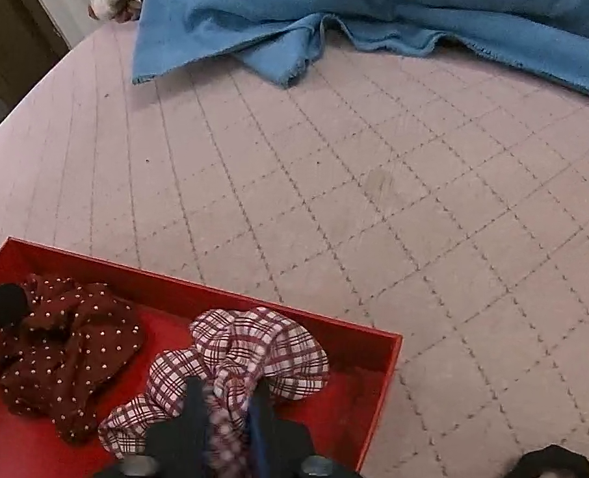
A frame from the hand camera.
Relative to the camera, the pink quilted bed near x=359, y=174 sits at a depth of 0.24 metres.
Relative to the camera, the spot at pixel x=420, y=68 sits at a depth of 0.31 metres.
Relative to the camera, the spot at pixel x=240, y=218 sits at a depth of 0.23 metres.
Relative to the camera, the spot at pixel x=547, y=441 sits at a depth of 0.12 metres.
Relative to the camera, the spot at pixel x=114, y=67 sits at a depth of 0.43 metres.
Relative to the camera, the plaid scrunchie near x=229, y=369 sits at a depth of 0.13 metres.
